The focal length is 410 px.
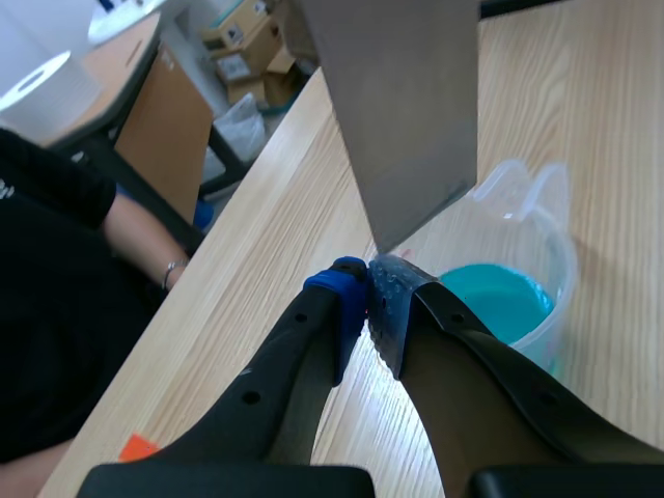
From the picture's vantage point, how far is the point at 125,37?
1328mm

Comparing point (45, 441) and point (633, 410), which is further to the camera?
point (45, 441)

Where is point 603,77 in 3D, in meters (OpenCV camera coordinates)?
(0.222, -0.149, 0.333)

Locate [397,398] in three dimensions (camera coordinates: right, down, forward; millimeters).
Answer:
(38, 86, 246)

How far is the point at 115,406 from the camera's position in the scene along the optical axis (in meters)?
0.344

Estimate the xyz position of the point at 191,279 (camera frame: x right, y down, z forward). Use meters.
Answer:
(-0.142, 0.022, 0.405)

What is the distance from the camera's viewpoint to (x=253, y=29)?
1.786 metres

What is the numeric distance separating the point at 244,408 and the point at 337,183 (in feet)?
1.140

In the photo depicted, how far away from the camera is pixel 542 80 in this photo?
0.363 metres

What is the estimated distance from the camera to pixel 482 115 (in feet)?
1.207

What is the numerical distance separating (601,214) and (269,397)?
0.894 feet

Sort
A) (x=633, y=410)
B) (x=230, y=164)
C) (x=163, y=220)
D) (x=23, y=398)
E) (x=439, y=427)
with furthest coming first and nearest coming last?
(x=230, y=164) → (x=163, y=220) → (x=23, y=398) → (x=633, y=410) → (x=439, y=427)

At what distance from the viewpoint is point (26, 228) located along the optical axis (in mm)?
494

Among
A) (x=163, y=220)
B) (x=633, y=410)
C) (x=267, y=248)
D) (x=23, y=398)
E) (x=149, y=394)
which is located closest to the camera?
(x=633, y=410)

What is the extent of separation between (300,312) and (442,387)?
36 mm

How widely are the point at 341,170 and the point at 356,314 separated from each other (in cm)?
30.6

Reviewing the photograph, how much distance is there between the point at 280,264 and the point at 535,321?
21.4 cm

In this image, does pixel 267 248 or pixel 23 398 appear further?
pixel 23 398

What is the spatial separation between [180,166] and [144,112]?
177mm

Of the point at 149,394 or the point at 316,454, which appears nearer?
the point at 316,454

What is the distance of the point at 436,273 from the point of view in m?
0.246

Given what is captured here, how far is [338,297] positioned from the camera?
0.104 metres

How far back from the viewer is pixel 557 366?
0.717 feet
